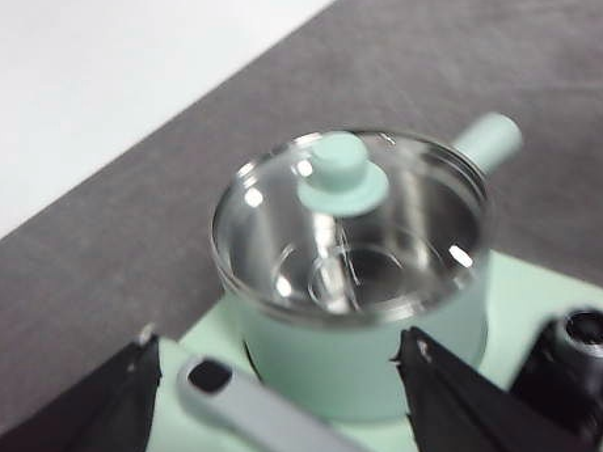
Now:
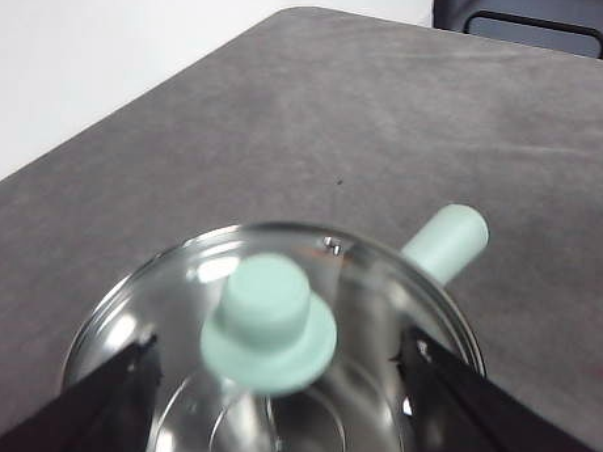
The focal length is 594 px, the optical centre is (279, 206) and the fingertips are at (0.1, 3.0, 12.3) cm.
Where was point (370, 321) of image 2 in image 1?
[418, 192]
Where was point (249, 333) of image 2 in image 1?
[327, 177]
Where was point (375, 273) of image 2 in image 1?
[419, 157]
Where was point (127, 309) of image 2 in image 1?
[254, 185]
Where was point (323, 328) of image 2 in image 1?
[377, 176]
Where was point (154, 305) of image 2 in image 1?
[270, 188]
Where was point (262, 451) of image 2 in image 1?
[346, 288]
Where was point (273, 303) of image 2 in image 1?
[341, 155]
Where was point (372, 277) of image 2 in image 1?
[418, 161]
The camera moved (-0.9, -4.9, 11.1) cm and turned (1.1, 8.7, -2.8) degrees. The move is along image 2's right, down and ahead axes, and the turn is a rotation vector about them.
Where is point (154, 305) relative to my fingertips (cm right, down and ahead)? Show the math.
In image 1: (270, 188)
Lens distortion: small
With the camera's turn undone = (270, 188) rotated by (-1.1, -8.7, 2.8) degrees = (180, 197)
Parallax in y = 197 - 305 = -108 px
Pixels from centre = 197 - 206 = -9 px
Depth = (focal length * move down - pixels from centre * move ahead) / parallax = (594 * (-4.9) - (-9) * 11.1) / (-108) = (-2910.6 - (-99.9)) / (-108) = -2810.7 / (-108) = 26.0 cm
Right of the camera = (x - centre x) * depth / focal length = (154 - 279) * 26.0 / 594 = -5.5 cm
Down from the camera = (y - centre y) * depth / focal length = (305 - 206) * 26.0 / 594 = 4.3 cm
From the fingertips = (right, down, depth) - fingertips = (-5.5, 4.3, 26.0) - (0.1, 3.0, 12.3) = (-5.6, 1.3, 13.7) cm
Between the fingers? no
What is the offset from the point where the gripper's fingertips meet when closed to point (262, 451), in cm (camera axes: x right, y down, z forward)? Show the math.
In image 1: (346, 288)
Lens distortion: small
With the camera's turn undone = (346, 288) rotated by (-1.1, -8.7, 2.8) degrees = (251, 300)
Parallax in y = 300 - 451 = -151 px
Pixels from centre = 300 - 206 = 94 px
Depth = (focal length * move down - pixels from centre * move ahead) / parallax = (594 * (-4.9) - 94 * 11.1) / (-151) = (-2910.6 - 1043.4) / (-151) = -3954 / (-151) = 26.2 cm
Right of the camera = (x - centre x) * depth / focal length = (262 - 279) * 26.2 / 594 = -0.7 cm
Down from the camera = (y - centre y) * depth / focal length = (451 - 206) * 26.2 / 594 = 10.8 cm
From the fingertips = (right, down, depth) - fingertips = (-0.7, 10.8, 26.2) - (0.1, 3.0, 12.3) = (-0.8, 7.8, 13.9) cm
Between the fingers? no
